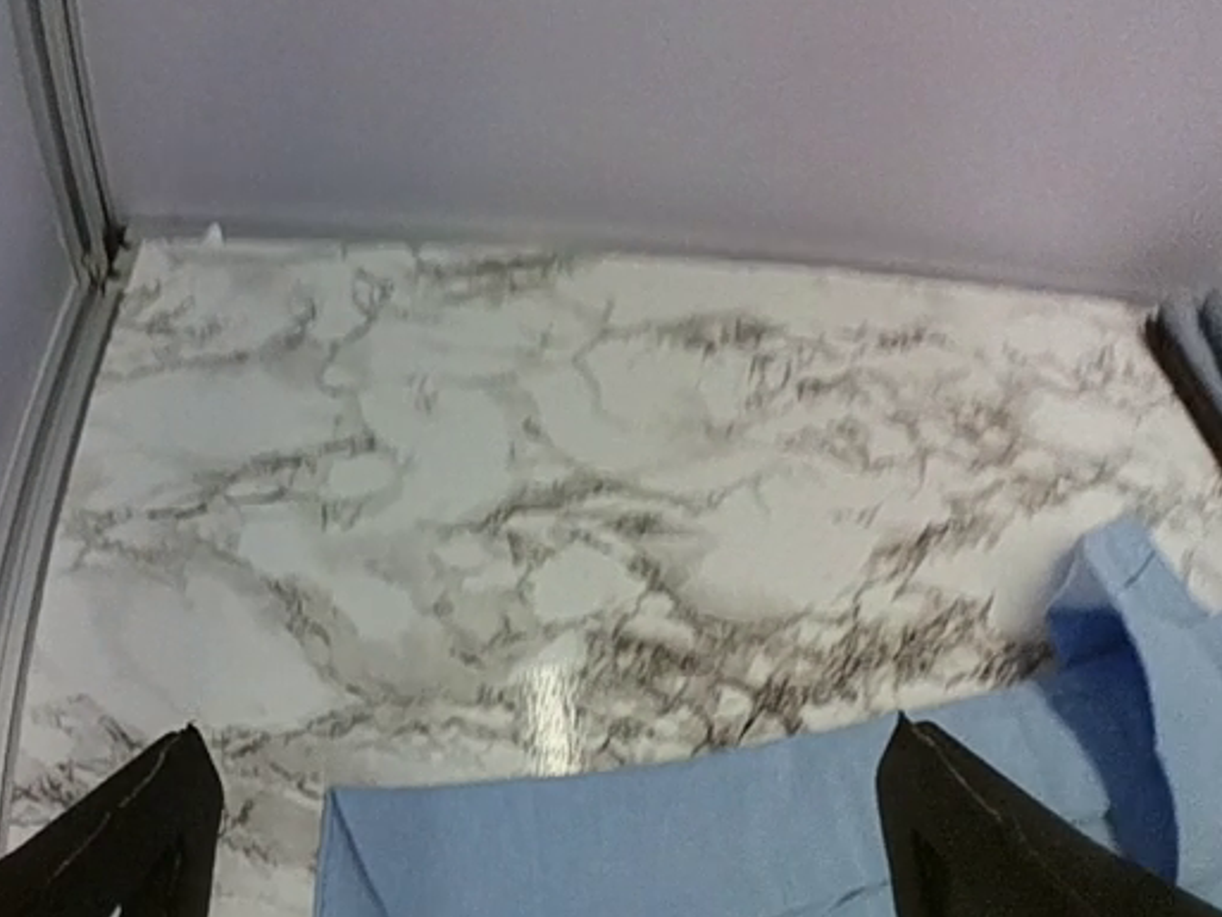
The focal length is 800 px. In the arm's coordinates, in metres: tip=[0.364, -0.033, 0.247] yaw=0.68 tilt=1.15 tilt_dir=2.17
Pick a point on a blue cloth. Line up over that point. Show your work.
Blue cloth: pixel (682, 841)
Where the gripper would land: (449, 893)
Gap right in the picture ≈ 0.100 m
Gap up in the picture ≈ 0.022 m
Picture right, in the arm's axes = (cos(yaw), sin(yaw)) = (cos(0.68), sin(0.68)) = (0.778, 0.629)
Picture up, in the arm's axes = (-sin(yaw), cos(yaw)) = (-0.629, 0.778)
Move = gap right · picture right + gap up · picture up = 0.100 · (0.778, 0.629) + 0.022 · (-0.629, 0.778) = (0.064, 0.080) m
Goal = tip + move = (0.364, -0.033) + (0.064, 0.080) = (0.428, 0.047) m
Distance to move = √(0.064² + 0.080²) = 0.102 m
Lined up before moving (within 0.02 m)? 0.102 ≥ 0.02, so no
